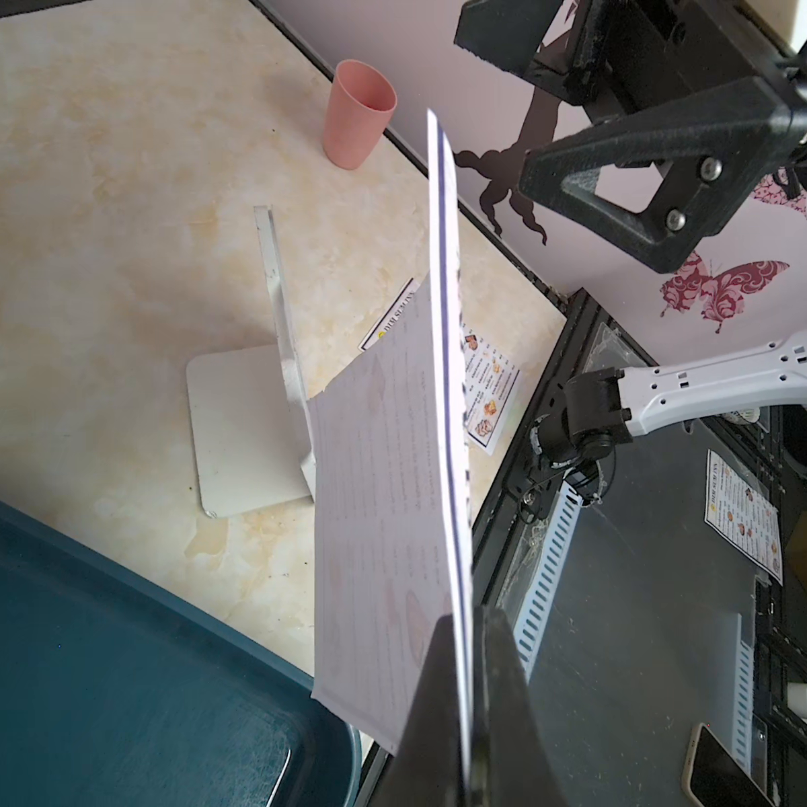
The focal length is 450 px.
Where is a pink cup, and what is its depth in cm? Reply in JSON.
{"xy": [362, 96], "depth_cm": 59.3}
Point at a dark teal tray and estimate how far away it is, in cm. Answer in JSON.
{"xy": [17, 676], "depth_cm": 30.3}
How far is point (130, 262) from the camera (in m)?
0.441
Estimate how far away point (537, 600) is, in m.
0.536
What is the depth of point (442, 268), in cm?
8.0
